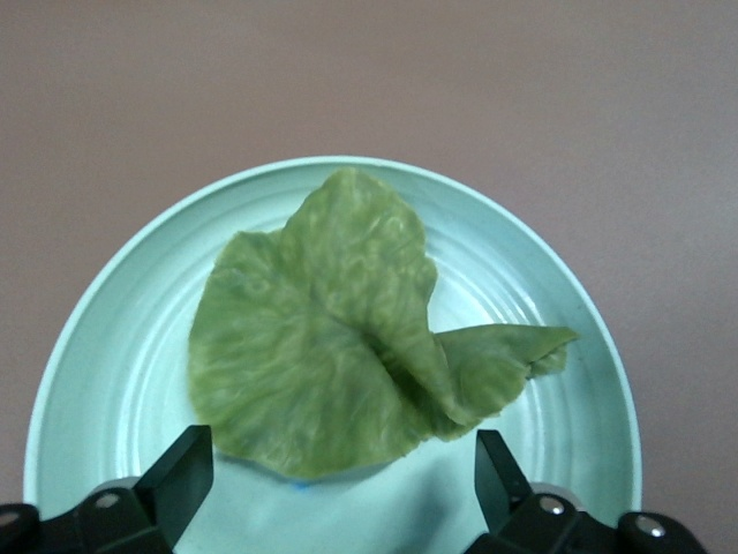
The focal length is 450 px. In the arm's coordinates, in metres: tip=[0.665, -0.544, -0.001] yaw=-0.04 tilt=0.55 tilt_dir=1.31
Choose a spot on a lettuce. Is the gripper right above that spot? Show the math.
Lettuce: pixel (336, 336)
Going straight down, the gripper lands at: (344, 451)
Offset right in the picture ~ -0.005 m
Offset up in the picture ~ 0.040 m
Picture right, in the arm's axes = (cos(yaw), sin(yaw)) = (cos(-0.04), sin(-0.04)) = (0.999, -0.040)
Picture up, in the arm's axes = (-sin(yaw), cos(yaw)) = (0.040, 0.999)
Move = offset right * picture right + offset up * picture up = -0.005 * (0.999, -0.040) + 0.040 * (0.040, 0.999) = (-0.003, 0.040) m
Target = tip + move = (0.665, -0.544) + (-0.003, 0.040) = (0.662, -0.504) m
Length of the move = sqrt((-0.003)**2 + 0.040**2) = 0.040 m
Lined up (within 0.02 m)? 0.040 >= 0.02, so no
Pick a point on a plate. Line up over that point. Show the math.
Plate: pixel (104, 347)
Going straight down, the gripper lands at: (344, 451)
Offset right in the picture ~ -0.086 m
Offset up in the picture ~ 0.034 m
Picture right, in the arm's axes = (cos(yaw), sin(yaw)) = (cos(-0.04), sin(-0.04)) = (0.999, -0.040)
Picture up, in the arm's axes = (-sin(yaw), cos(yaw)) = (0.040, 0.999)
Move = offset right * picture right + offset up * picture up = -0.086 * (0.999, -0.040) + 0.034 * (0.040, 0.999) = (-0.085, 0.037) m
Target = tip + move = (0.665, -0.544) + (-0.085, 0.037) = (0.580, -0.507) m
Length of the move = sqrt((-0.085)**2 + 0.037**2) = 0.093 m
Lined up to begin with (within 0.02 m)? 0.093 >= 0.02, so no
